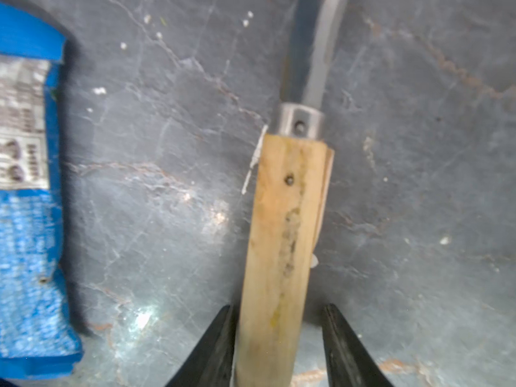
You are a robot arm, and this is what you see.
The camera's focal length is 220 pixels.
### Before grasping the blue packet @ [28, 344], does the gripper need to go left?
yes

